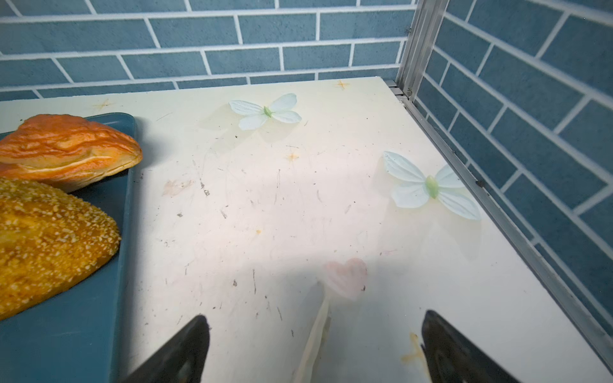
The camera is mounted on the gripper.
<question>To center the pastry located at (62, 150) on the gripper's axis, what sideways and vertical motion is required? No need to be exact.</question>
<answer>In the tool frame, pointing the fingers straight at the pastry located at (62, 150) calls for a shift of 0.23 meters left and 0.04 meters up.</answer>
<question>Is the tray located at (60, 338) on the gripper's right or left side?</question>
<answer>In this image, the tray located at (60, 338) sits on the gripper's left.</answer>
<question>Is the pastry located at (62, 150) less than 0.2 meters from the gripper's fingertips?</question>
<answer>No</answer>
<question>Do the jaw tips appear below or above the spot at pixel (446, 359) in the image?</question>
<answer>The jaw tips appear above the spot at pixel (446, 359) in the image.</answer>
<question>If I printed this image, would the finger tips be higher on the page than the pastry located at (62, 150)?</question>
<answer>No.</answer>
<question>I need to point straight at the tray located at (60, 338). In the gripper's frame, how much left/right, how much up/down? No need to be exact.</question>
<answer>To line the gripper up with the tray located at (60, 338) in its own frame, it should move 0.17 meters left and 0.05 meters down.</answer>
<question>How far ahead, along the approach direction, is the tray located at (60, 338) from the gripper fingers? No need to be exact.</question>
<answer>Depth-wise, along the approach, the tray located at (60, 338) lies in front of the fingers by 0.03 meters.</answer>
